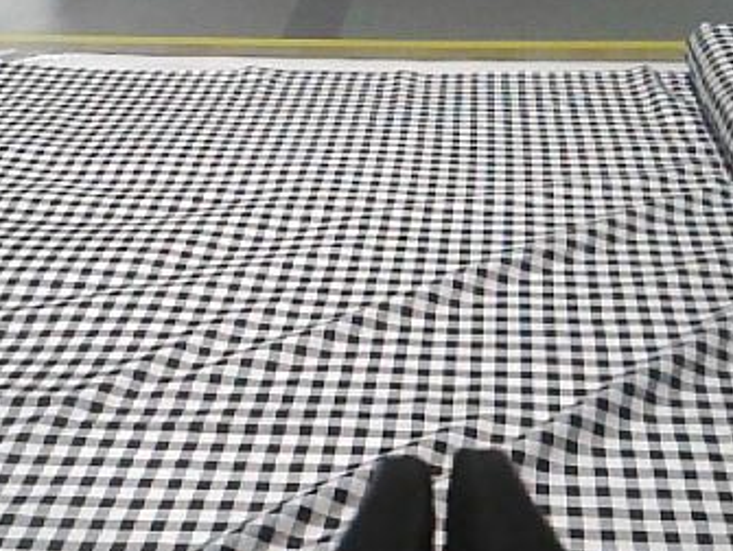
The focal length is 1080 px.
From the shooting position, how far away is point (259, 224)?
1114 mm

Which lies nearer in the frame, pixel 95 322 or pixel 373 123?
pixel 95 322

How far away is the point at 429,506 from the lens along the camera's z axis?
0.331 feet

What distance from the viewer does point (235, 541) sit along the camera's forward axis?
71.3 centimetres

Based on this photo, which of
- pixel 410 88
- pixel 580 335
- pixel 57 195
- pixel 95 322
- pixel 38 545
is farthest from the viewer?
pixel 410 88

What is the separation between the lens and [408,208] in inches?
44.32

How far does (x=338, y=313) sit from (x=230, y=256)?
154 mm

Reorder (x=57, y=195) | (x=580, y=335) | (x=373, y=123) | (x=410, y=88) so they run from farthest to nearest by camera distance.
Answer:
(x=410, y=88) > (x=373, y=123) > (x=57, y=195) > (x=580, y=335)

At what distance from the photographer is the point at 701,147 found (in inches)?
47.82

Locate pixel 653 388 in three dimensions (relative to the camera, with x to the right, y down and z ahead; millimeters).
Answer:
(224, 88, 833)

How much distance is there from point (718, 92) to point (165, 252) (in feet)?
2.115

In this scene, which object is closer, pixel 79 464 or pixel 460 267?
pixel 79 464

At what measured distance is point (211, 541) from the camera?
0.711 m

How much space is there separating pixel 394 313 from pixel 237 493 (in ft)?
0.816

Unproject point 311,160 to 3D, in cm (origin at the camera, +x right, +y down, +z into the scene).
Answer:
(-6.2, -13.1, 124.3)

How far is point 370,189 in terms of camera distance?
1.172 m

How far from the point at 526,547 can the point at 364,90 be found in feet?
4.443

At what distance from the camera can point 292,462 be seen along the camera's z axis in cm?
79.0

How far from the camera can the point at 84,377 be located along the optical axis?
89.9 cm

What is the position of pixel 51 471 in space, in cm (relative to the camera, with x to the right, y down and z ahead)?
(-22.4, 14.0, 79.8)

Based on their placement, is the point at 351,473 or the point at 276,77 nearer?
the point at 351,473

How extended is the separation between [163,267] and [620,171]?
50.0 cm

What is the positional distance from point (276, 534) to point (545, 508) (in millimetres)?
182
